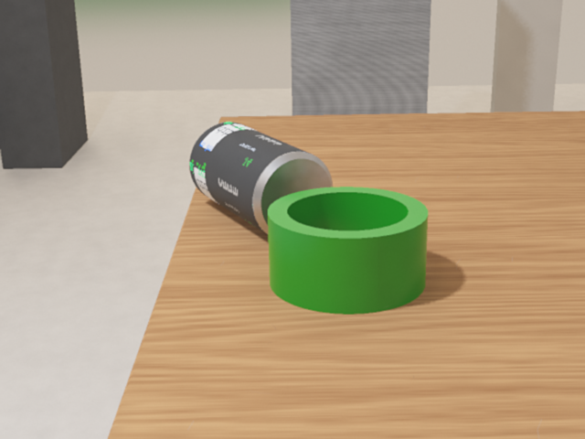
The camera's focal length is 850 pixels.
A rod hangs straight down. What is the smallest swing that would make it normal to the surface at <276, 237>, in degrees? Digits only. 90
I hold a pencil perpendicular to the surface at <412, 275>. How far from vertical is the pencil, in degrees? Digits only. 90
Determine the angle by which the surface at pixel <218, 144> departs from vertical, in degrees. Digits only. 48
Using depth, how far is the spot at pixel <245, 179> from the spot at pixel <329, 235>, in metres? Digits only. 0.13
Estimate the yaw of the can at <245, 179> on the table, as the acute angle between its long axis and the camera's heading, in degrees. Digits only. 29
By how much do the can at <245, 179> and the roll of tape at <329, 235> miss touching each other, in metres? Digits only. 0.03
